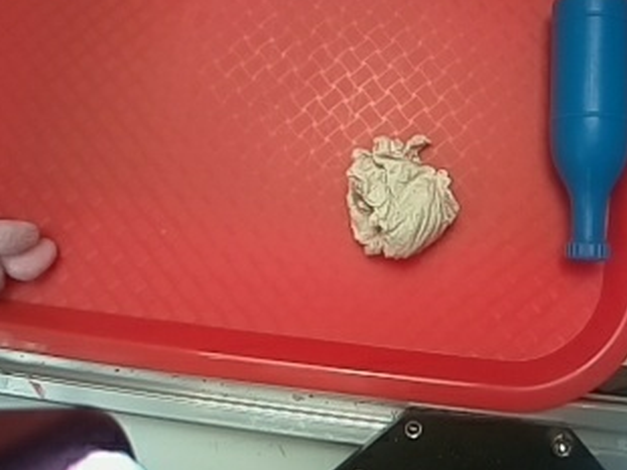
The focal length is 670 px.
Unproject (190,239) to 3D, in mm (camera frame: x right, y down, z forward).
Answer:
(-54, 2, 299)

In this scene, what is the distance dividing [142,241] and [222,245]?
36 mm

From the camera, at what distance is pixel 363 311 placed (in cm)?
28.9

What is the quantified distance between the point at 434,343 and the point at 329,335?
0.04 m

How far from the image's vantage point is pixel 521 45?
286 millimetres

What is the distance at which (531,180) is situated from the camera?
0.28 meters

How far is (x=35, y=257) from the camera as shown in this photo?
11.67 inches

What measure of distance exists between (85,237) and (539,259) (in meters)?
0.20

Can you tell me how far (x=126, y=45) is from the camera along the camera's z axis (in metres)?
0.31

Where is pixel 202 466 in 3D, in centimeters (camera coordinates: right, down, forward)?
(-4.8, 10.1, 29.5)

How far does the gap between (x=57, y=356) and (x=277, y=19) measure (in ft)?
0.58

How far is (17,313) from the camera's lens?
0.990 ft

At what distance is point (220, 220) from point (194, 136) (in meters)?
0.04

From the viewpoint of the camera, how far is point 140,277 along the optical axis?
0.30 metres

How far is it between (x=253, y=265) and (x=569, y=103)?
0.492 ft

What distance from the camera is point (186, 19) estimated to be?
304 millimetres

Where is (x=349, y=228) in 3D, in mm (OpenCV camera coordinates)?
(16, -3, 291)

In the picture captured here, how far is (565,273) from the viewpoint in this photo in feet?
0.92
